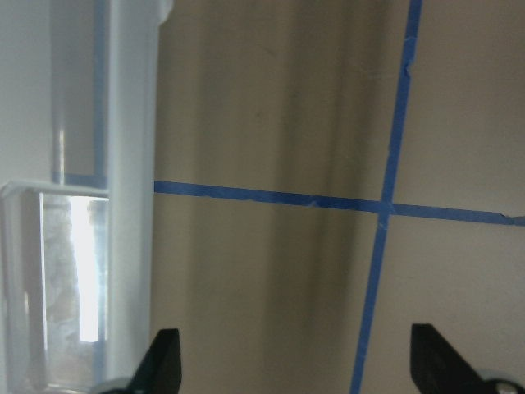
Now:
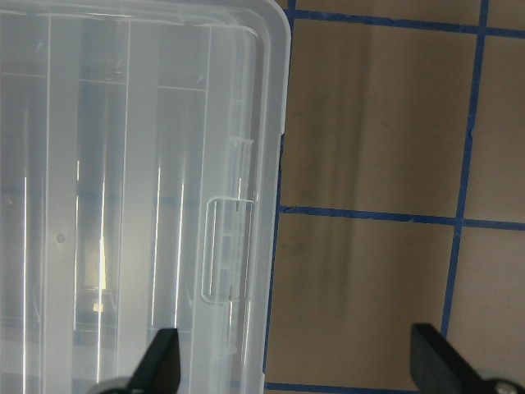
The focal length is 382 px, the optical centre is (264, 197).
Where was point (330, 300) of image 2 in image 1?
[195, 317]
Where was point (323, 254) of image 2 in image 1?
[181, 252]
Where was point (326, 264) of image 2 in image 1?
[187, 266]
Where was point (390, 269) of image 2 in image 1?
[282, 274]
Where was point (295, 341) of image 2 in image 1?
hidden
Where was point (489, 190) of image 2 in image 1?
[432, 159]
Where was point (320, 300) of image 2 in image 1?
[179, 316]
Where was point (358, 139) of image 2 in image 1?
[230, 74]
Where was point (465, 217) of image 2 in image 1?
[395, 200]
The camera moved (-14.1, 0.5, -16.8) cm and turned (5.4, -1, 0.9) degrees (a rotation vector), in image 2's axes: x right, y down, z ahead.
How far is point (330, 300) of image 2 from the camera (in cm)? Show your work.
Match in image 1: (195, 317)
Lens distortion: small
Without the rotation = (195, 317) rotated by (-5.4, 1, -0.9) degrees = (202, 359)
Shift in x = 202 - 330 = -128 px
Pixels from centre = 202 - 264 = -62 px
Depth = (focal length * move right - pixels from centre * move ahead) / shift = (382 * (-14.1) - (-62) * (-16.8)) / (-128) = (-5386.2 - 1041.6) / (-128) = -6427.8 / (-128) = 50.2 cm
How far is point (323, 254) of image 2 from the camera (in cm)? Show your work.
Match in image 1: (181, 252)
Lens distortion: small
Without the rotation = (181, 252) rotated by (-5.4, 1, -0.9) degrees = (188, 290)
Shift in x = 188 - 323 = -135 px
Pixels from centre = 188 - 264 = -76 px
Depth = (focal length * move right - pixels from centre * move ahead) / shift = (382 * (-14.1) - (-76) * (-16.8)) / (-135) = (-5386.2 - 1276.8) / (-135) = -6663 / (-135) = 49.4 cm
